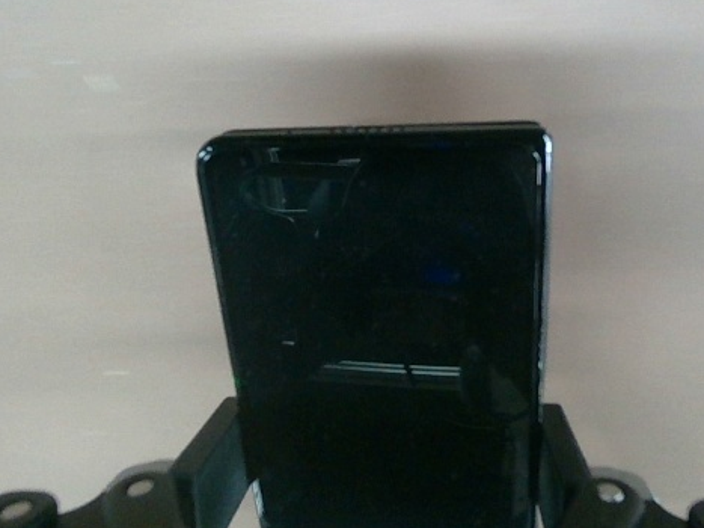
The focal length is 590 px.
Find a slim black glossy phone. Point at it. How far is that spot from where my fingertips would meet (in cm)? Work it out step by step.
Where the fingertips would meet: pixel (398, 424), depth ≈ 16.4 cm
Slim black glossy phone: pixel (380, 251), depth ≈ 11.7 cm
Ahead = object depth − fingertip depth = 11.7 − 16.4 = -4.7 cm
Right of the fingertips ≈ 0.0 cm
Down from the fingertips ≈ -5.2 cm
Distance = √(ahead² + right² + down²) = √((-4.7)² + 0.0² + (-5.2)²) = 7.0 cm
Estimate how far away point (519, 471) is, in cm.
13.1
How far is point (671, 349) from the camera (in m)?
0.214
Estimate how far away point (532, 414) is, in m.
0.127
